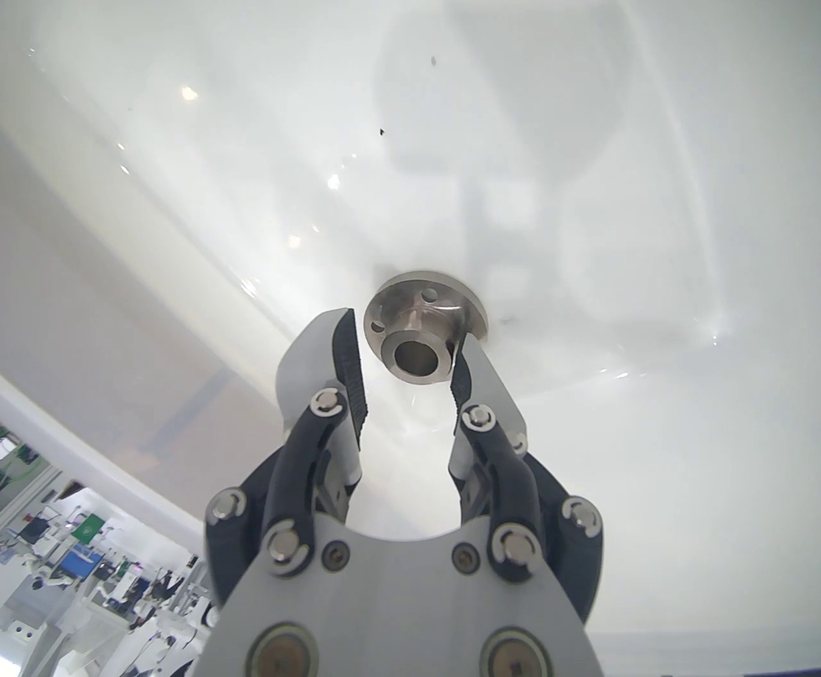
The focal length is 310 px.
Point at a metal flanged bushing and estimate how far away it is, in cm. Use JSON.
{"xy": [417, 318], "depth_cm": 12.7}
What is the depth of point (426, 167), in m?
0.10
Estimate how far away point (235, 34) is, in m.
0.09
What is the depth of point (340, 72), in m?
0.09
